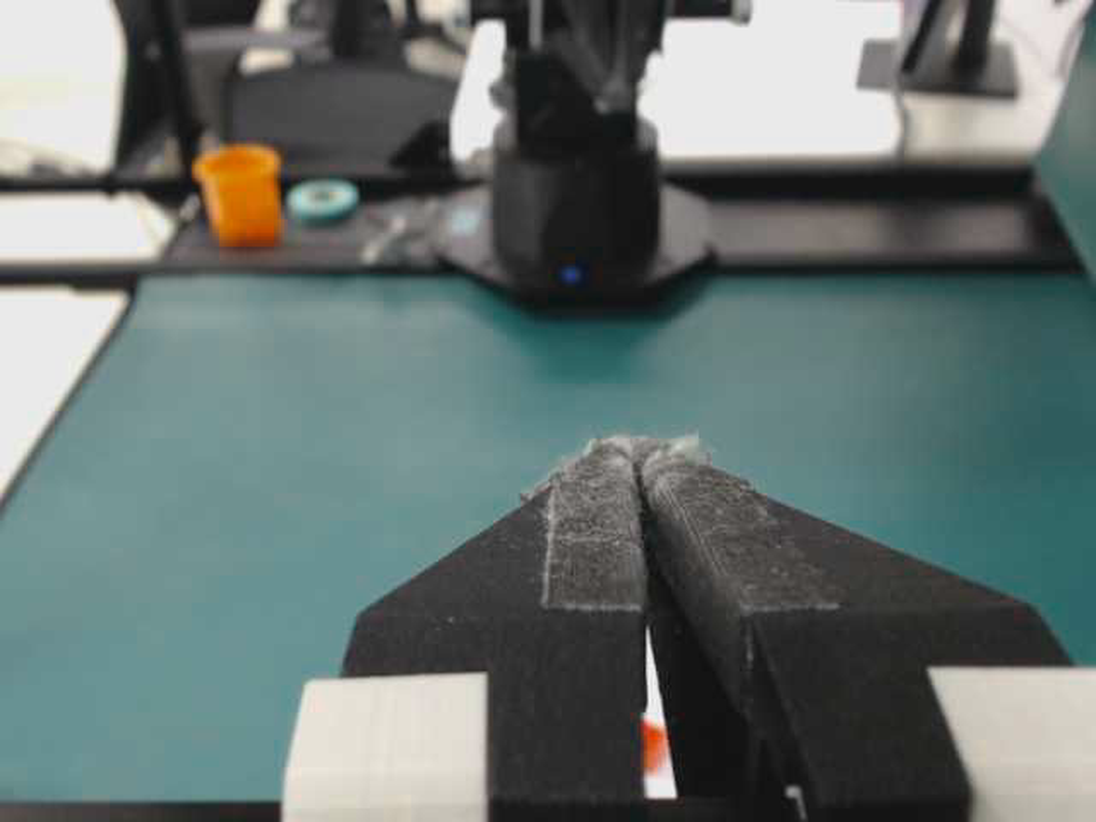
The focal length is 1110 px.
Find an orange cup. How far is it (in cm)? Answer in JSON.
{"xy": [237, 192], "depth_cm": 82.5}
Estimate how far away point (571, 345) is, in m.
0.739
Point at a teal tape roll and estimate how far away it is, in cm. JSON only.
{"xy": [322, 201], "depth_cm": 90.7}
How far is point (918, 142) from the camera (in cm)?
106.3
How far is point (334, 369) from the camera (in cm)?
71.0
